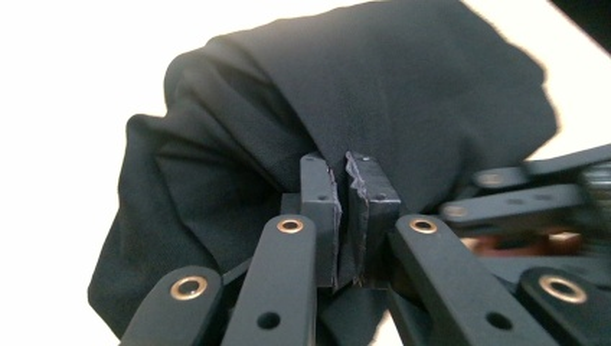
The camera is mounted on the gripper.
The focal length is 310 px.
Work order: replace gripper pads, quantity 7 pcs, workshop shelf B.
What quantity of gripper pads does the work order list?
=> 7 pcs
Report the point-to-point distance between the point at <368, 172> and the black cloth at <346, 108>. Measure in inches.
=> 1.6 inches.
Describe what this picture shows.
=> A dark gripper with metal-ringed joints holds its jaws against a crumpled black cloth on a pale surface, with a blurry dark mechanism at the right.
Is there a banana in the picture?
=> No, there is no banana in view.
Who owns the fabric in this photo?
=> The photo can't show who owns the fabric, so I can't tell.
